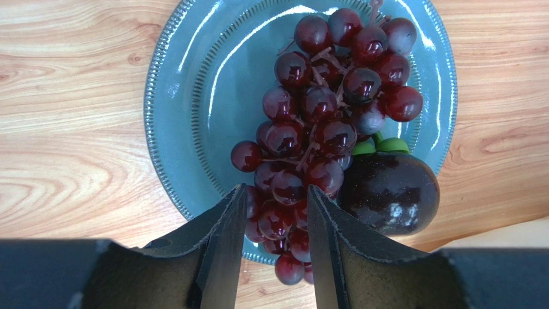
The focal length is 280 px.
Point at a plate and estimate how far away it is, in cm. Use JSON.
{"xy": [194, 96], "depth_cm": 17.6}
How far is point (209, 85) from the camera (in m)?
0.180
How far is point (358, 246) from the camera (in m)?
0.071
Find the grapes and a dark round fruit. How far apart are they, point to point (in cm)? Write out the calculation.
Grapes: pixel (322, 116), depth: about 15.2 cm
Dark round fruit: pixel (390, 190), depth: about 16.3 cm
Offset across the image: about 5.9 cm
Depth offset = 16.3 - 15.2 = 1.1 cm
Total distance = sqrt(offset across the image^2 + depth offset^2) = sqrt(5.9^2 + 1.1^2) = 6.0 cm
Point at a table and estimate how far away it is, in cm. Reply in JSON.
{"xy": [70, 96], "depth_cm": 17.4}
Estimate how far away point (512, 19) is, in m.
0.227
